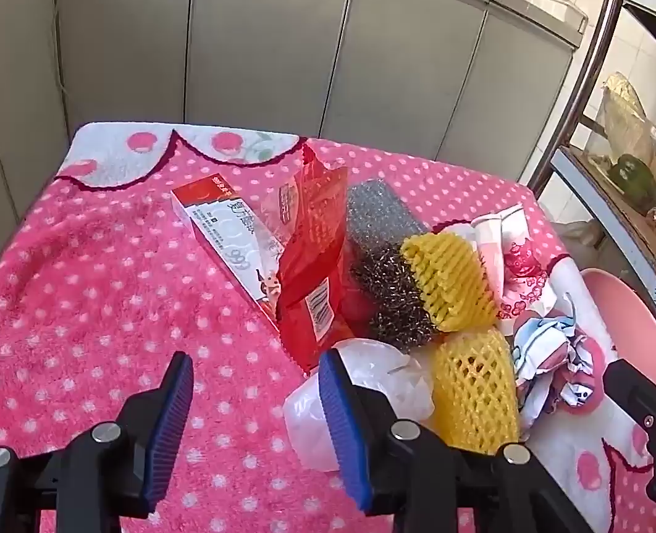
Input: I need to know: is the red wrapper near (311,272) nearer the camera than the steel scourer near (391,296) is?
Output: Yes
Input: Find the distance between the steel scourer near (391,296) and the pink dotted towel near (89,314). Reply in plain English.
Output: My estimate is 17.1 centimeters.
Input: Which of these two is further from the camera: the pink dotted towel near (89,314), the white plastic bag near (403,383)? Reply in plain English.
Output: The pink dotted towel, I'd say.
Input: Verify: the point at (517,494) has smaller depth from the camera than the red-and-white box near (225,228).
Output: Yes
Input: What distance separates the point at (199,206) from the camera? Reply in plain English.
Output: 24.2 centimeters.
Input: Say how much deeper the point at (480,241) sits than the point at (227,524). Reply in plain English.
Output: Around 11.1 centimeters deeper.
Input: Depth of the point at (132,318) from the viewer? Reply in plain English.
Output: The depth is 19.6 centimeters.
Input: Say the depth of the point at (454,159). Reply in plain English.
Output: The point at (454,159) sits about 119.4 centimeters away.
